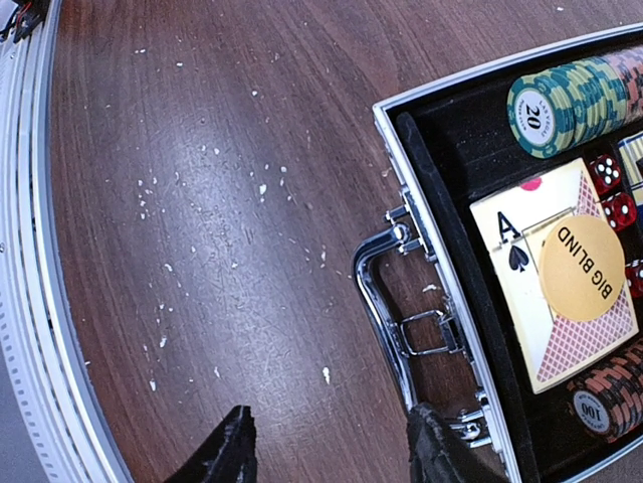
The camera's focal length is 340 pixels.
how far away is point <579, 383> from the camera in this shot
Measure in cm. 12.0 cm
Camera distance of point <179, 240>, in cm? 19.1 cm
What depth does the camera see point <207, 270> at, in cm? 18.6 cm
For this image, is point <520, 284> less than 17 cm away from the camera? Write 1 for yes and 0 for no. 1
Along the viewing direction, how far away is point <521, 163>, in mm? 143 mm
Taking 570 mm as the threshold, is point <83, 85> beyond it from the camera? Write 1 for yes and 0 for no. 0
